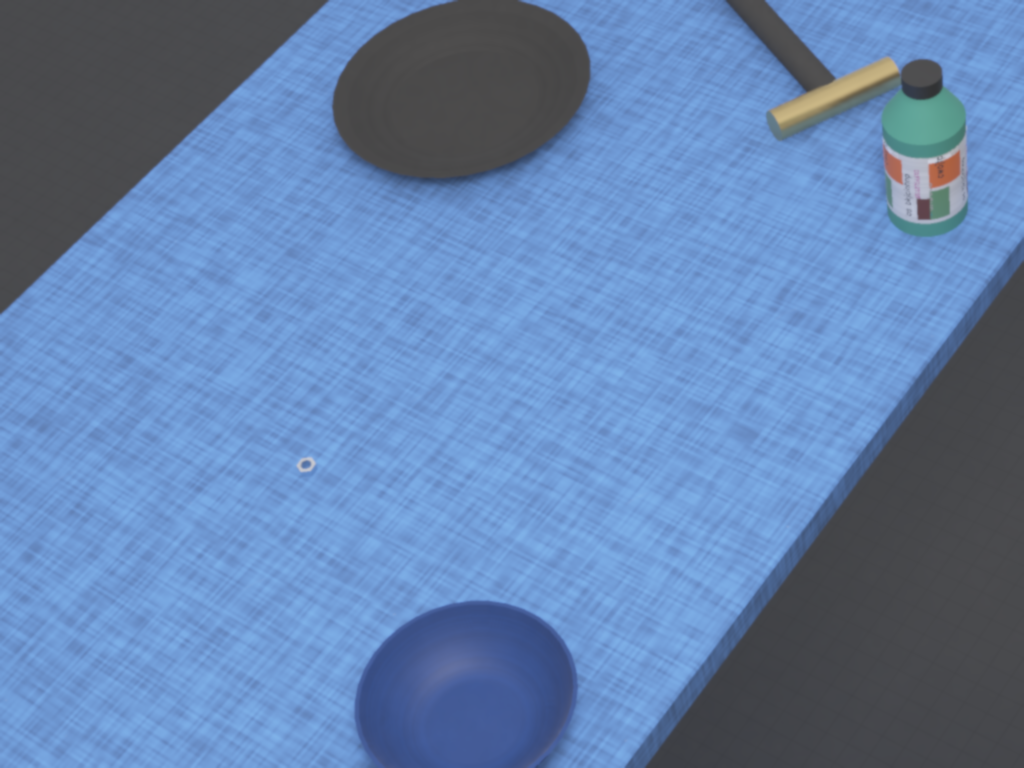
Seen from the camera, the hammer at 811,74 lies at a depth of 1.78 m.
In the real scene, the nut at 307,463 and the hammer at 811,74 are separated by 0.52 m, point to point.
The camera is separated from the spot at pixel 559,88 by 1.84 m.
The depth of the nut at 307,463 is 1.64 m.
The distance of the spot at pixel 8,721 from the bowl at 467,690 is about 0.33 m.
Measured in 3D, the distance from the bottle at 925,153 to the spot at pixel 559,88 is 0.36 m.
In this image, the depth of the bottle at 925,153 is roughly 1.61 m.
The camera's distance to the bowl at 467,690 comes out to 1.48 m.
